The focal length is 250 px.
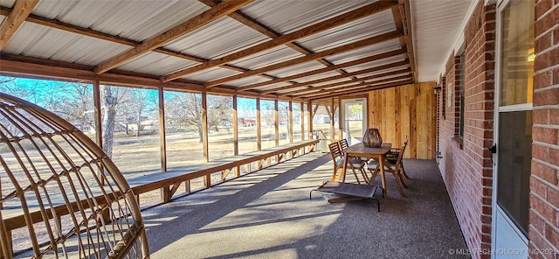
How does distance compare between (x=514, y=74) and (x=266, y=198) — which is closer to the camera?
(x=514, y=74)

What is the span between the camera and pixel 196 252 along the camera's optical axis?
94.1 inches

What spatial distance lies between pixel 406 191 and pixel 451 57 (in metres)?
2.19

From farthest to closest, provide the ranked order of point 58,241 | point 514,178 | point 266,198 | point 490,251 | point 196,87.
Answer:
point 196,87 > point 266,198 > point 490,251 > point 514,178 > point 58,241

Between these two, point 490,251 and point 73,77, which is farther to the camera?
point 73,77

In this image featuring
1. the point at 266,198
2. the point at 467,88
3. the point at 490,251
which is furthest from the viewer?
the point at 266,198

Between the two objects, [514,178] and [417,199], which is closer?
[514,178]

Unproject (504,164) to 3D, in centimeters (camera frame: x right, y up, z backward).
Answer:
(145, -23, -158)

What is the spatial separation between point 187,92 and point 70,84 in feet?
5.70

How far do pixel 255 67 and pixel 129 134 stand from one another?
123 inches

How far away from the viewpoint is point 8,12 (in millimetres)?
1815

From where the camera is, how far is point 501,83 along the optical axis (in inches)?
66.0

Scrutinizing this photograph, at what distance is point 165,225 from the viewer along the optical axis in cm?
303

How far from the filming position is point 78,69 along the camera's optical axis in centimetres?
312

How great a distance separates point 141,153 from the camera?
5152 millimetres

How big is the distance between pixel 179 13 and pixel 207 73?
216 cm

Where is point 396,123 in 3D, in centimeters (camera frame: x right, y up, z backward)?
(348, 17, -730)

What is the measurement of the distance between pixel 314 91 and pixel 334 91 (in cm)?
69

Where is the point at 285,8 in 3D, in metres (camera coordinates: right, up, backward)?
(0.05, 1.10, -2.25)

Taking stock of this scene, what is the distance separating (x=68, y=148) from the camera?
166 inches

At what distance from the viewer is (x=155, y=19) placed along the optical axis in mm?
2201

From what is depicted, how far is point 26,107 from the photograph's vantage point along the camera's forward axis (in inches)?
40.1

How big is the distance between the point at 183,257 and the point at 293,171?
3823 mm
